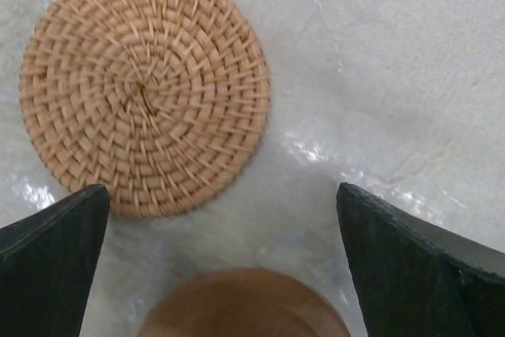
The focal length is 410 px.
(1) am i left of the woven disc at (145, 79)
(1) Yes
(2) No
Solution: 2
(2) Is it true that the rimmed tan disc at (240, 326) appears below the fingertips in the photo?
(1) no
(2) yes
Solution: 2
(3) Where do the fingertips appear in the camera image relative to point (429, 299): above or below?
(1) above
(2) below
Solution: 1
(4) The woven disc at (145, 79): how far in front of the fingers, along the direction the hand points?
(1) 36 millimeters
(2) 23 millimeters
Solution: 1
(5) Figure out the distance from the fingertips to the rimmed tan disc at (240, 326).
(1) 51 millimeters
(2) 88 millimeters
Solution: 1
